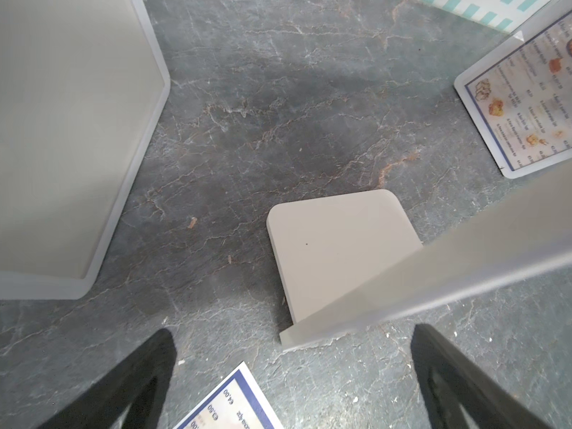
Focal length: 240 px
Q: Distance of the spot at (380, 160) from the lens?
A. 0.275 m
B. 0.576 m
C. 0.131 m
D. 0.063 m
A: A
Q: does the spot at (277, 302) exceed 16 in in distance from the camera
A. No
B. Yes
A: A
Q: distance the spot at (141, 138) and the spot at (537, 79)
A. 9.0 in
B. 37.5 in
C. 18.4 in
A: C
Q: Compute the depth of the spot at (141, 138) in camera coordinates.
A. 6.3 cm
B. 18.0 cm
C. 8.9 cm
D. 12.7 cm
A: B
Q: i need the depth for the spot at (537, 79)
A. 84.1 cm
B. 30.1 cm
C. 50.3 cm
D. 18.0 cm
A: B
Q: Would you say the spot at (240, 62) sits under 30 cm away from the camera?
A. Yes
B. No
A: A
